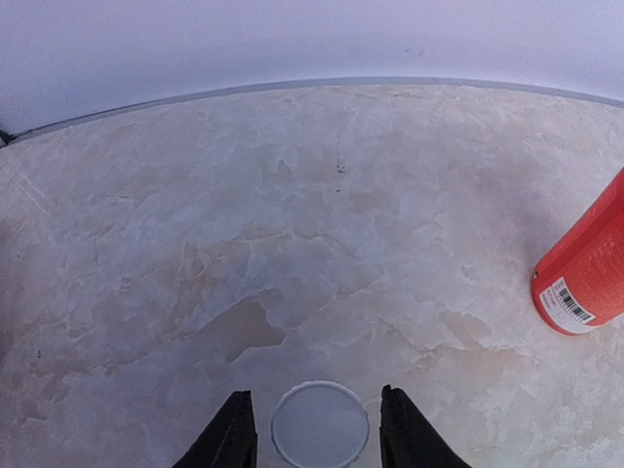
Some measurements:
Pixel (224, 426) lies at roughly 0.072 m from the camera.
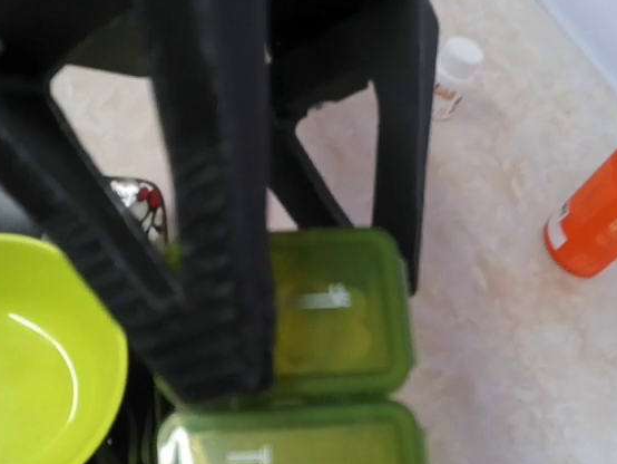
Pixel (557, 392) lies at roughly 0.324 m from the camera.
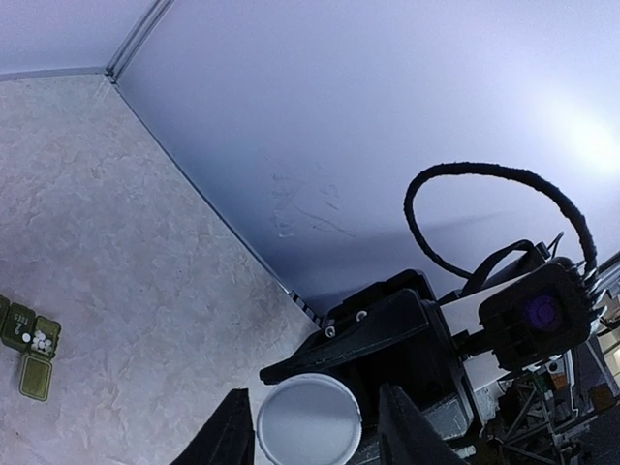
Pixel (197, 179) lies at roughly 0.696 m from the camera.
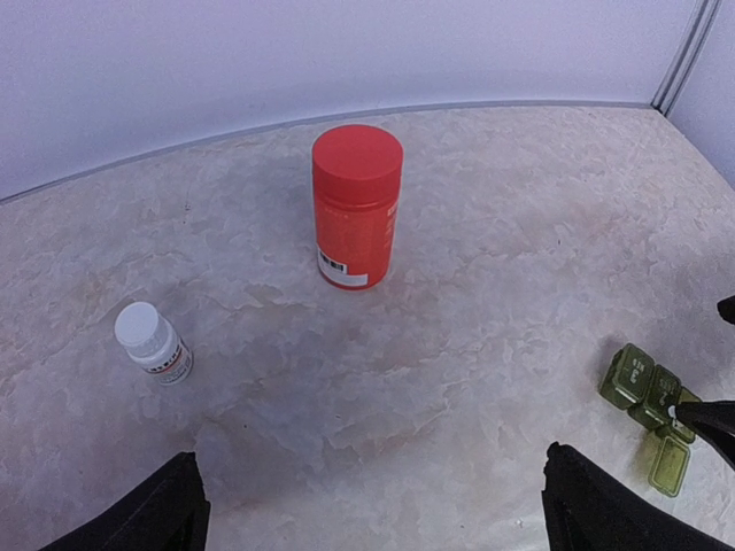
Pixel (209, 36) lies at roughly 0.331 m from the camera.
